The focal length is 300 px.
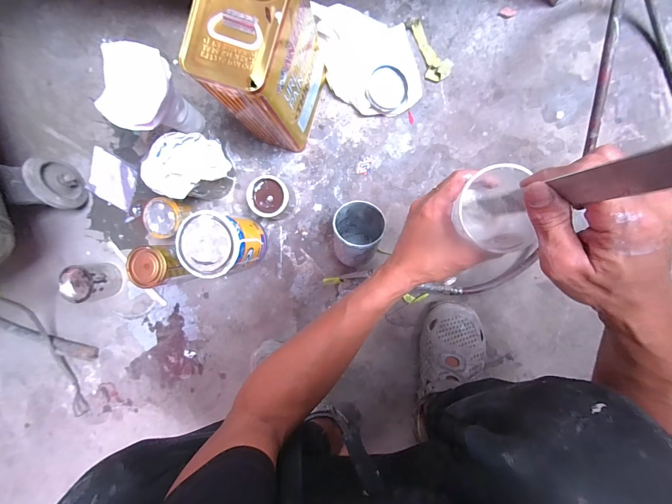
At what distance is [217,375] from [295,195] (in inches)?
16.36

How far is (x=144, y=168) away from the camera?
46.9 centimetres

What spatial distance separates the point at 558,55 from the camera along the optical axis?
0.527 m

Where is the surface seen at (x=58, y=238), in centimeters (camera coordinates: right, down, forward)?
(-62.8, -3.1, 67.7)

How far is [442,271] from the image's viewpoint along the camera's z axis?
0.300 meters

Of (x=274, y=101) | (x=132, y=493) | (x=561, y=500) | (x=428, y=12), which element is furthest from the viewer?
(x=428, y=12)

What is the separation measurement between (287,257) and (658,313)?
50.9 cm

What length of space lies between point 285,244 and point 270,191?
0.116 meters

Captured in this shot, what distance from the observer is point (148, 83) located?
1.502 feet

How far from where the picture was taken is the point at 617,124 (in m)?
0.527

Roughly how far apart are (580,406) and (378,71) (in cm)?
54.2

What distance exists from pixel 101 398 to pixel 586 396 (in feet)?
2.887

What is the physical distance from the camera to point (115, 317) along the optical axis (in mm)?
664

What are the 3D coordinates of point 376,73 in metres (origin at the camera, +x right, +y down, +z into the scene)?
(0.072, -0.316, 0.531)

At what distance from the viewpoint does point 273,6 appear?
33.6 cm

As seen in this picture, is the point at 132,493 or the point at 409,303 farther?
the point at 409,303

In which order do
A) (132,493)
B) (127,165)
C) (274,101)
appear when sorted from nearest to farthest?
(132,493) < (274,101) < (127,165)

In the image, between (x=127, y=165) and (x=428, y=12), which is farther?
(x=127, y=165)

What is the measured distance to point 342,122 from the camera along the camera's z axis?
0.579 metres

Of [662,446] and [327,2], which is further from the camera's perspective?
[327,2]

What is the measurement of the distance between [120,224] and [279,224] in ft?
1.162

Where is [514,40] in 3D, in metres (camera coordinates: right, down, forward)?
(0.320, -0.379, 0.537)

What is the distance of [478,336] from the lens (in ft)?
1.723
